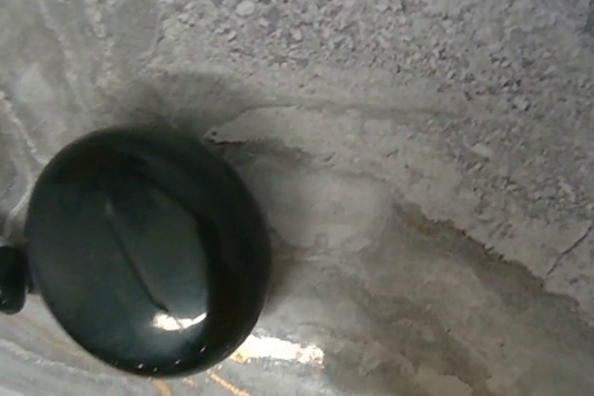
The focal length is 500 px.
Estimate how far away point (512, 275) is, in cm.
9.0
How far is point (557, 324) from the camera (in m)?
0.09
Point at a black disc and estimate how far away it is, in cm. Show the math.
Location: (148, 246)
Opposite edges: (147, 130), (147, 374)
Size in pixels = 374 - 130 = 244 px
Actual size ≈ 4.6 cm
Distance from the camera = focal length × actual size / size in pixels = 500 × 4.6 / 244 = 9.4 cm
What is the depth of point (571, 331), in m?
0.09
